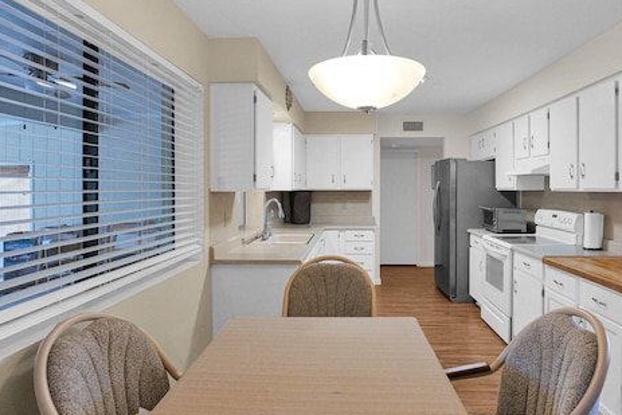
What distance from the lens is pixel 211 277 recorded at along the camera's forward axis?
10.2 ft

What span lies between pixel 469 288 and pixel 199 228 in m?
3.39

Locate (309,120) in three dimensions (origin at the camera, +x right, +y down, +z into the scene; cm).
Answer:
(-1, -117, 594)

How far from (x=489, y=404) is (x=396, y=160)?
5.18m

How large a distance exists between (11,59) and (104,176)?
733 millimetres

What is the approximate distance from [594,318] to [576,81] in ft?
7.97

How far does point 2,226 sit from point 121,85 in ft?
3.24

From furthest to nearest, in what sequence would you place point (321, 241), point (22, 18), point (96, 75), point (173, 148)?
point (321, 241) → point (173, 148) → point (96, 75) → point (22, 18)

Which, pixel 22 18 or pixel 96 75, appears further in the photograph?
pixel 96 75

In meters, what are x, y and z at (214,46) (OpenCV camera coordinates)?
(-0.66, -1.10, 3.05)

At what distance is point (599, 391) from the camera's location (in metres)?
1.16

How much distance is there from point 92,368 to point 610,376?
2421 millimetres

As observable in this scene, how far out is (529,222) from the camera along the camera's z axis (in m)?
4.69

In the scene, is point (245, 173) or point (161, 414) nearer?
point (161, 414)

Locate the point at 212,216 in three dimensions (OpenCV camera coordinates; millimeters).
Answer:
(-673, 62, 3140)

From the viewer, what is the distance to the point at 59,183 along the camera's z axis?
1755 mm

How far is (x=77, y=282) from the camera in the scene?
1.77 m

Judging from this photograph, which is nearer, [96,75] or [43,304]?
[43,304]

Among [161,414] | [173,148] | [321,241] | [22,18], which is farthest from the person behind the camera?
[321,241]

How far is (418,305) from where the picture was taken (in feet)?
16.5

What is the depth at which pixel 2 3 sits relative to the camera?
1.33 m

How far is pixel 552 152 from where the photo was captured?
3.52 metres

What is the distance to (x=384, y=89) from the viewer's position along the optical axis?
150 cm
